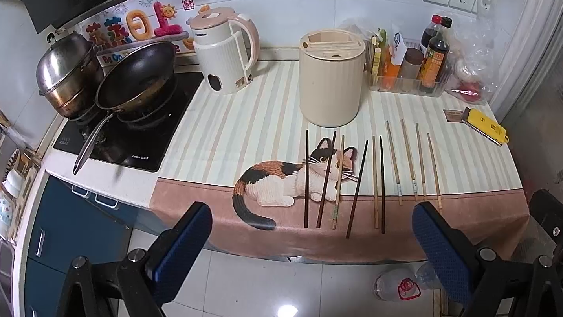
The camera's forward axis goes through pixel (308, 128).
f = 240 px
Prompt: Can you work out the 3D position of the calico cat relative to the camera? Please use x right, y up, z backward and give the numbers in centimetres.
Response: (-7.6, -10.7, -50.8)

